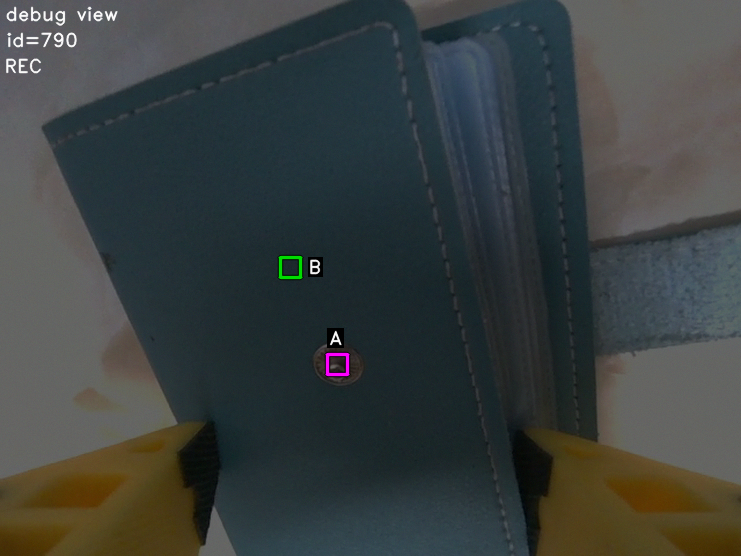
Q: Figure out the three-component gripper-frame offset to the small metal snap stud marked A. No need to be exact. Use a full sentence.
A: Your fingertips get to the small metal snap stud marked A if you move the hand 0 inches to the left, 1 inch up and 0 inches back.
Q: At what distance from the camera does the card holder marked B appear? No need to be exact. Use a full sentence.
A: Looking through the camera, the card holder marked B is about 3 inches away.
